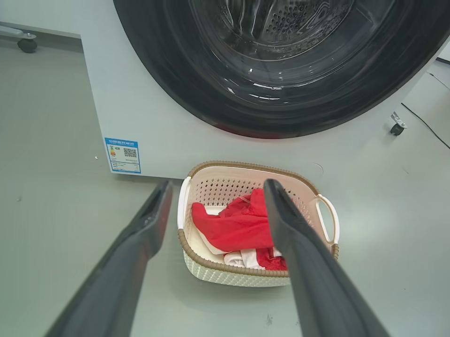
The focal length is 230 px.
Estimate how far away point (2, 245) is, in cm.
43.9
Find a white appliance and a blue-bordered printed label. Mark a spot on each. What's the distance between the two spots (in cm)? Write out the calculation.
White appliance: at (369, 41), depth: about 37.3 cm
Blue-bordered printed label: at (123, 149), depth: about 51.5 cm
Difference across the image: about 49.6 cm
Depth difference = 51.5 - 37.3 = 14.2 cm
Total distance = sqrt(difference across the image^2 + depth difference^2) = sqrt(49.6^2 + 14.2^2) = 51.6 cm
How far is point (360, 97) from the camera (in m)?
0.420
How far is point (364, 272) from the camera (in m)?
0.572
